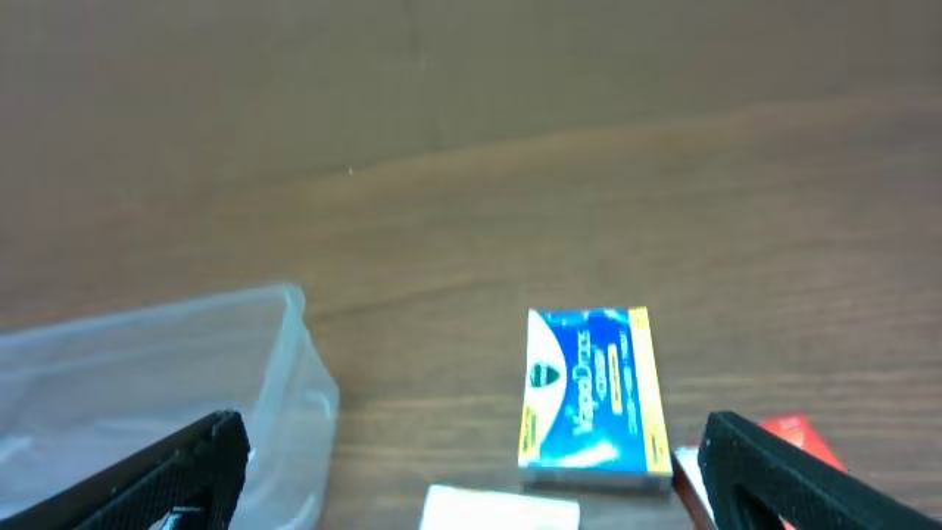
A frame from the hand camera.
Prompt: In the approach direction, what's the distance between the fingertips and the box at (593, 432) in inches? No need to be exact.
Response: 5 inches

Prompt: Compute the distance between the fingertips and the container at (112, 377). I need it in inches. No need to be exact.
Response: 16 inches

Prompt: how much do we shift the wrist sideways to center the fingers on the box at (593, 432)
I need it in inches. No need to be exact.
Response: right by 3 inches

